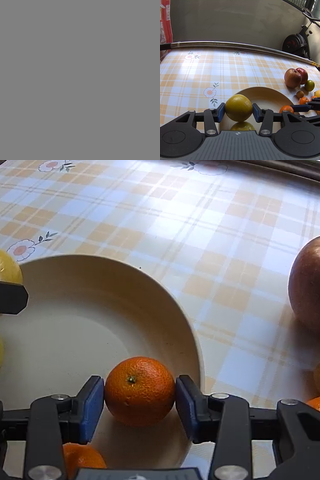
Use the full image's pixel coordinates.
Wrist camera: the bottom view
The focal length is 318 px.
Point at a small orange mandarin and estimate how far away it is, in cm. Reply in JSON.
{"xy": [139, 390], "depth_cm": 13.2}
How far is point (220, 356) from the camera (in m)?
0.197
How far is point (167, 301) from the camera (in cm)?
19.5
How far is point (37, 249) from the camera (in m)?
0.286
